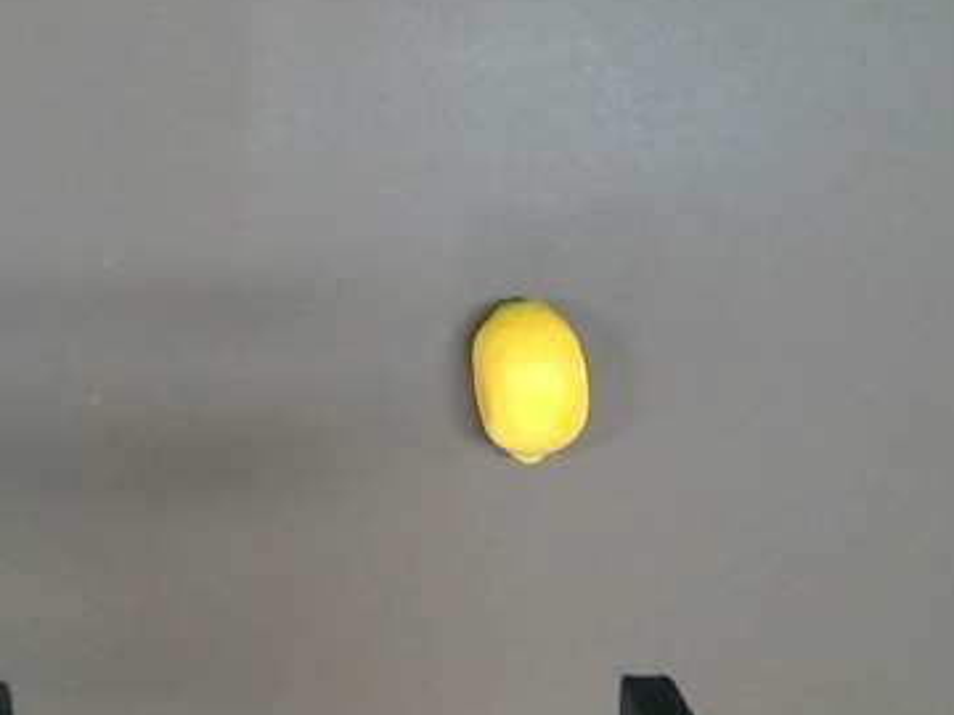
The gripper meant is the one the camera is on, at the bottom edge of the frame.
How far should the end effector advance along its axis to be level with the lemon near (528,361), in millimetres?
Approximately 373 millimetres.
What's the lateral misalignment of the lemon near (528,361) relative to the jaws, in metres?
Right by 0.089 metres.
